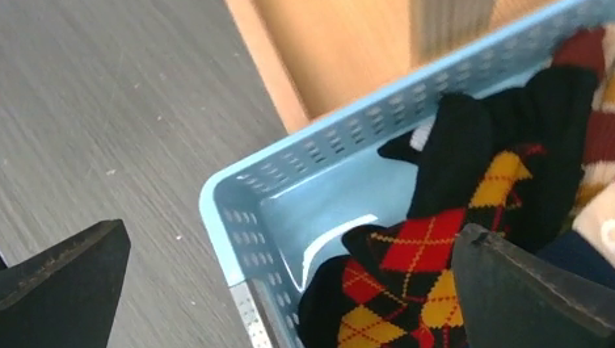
Depth to the spot at column 269, row 172, please. Answer in centimeters. Roughly is fine. Just the number.
37
The spot at column 197, row 51 or the spot at column 332, row 271, farther from camera?
spot at column 197, row 51
I'd like the distance from the camera to the spot at column 155, row 100. Answer in centimeters. Roughly is fine. Just the number.
45
